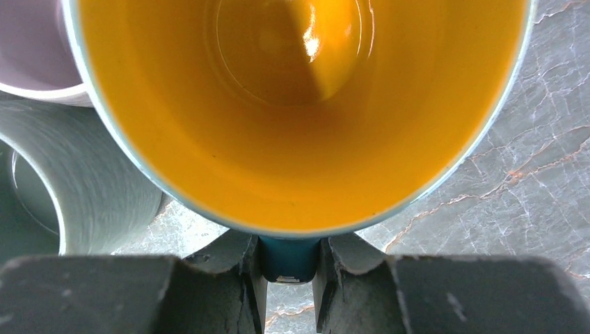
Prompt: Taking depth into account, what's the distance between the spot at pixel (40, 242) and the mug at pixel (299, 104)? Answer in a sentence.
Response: The distance is about 18.9cm.

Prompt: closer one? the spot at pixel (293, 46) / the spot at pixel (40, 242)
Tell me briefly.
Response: Going with the spot at pixel (293, 46).

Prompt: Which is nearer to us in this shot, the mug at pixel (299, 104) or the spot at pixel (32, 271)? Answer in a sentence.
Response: That's the spot at pixel (32, 271).

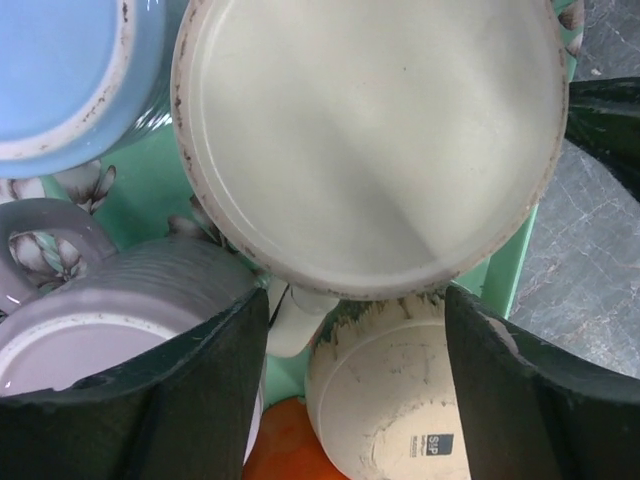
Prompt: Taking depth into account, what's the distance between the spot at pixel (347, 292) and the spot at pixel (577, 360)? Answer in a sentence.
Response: The distance is about 6.0cm.

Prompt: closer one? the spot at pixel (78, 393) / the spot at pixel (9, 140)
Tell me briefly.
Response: Going with the spot at pixel (78, 393).

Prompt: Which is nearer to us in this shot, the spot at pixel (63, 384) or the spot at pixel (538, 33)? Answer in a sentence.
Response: That's the spot at pixel (538, 33).

